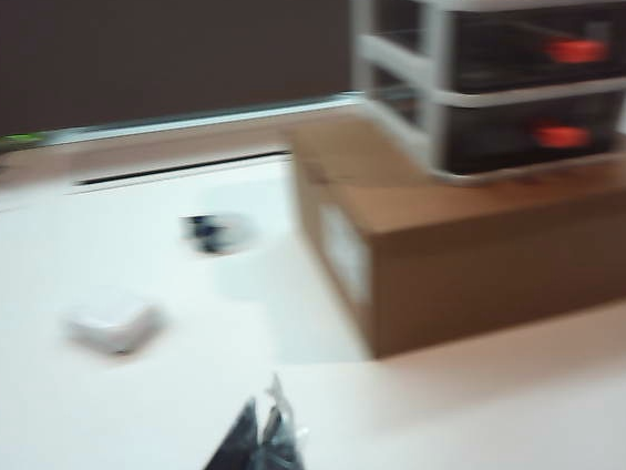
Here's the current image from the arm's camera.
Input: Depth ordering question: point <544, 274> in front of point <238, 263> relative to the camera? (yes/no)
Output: Yes.
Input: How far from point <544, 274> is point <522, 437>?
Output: Approximately 10.2 centimetres.
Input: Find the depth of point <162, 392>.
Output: Approximately 29.4 centimetres.
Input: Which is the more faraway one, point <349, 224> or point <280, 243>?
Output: Point <280, 243>.
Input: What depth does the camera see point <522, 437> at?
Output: Approximately 25.9 centimetres.
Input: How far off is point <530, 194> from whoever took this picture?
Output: Approximately 29.3 centimetres.
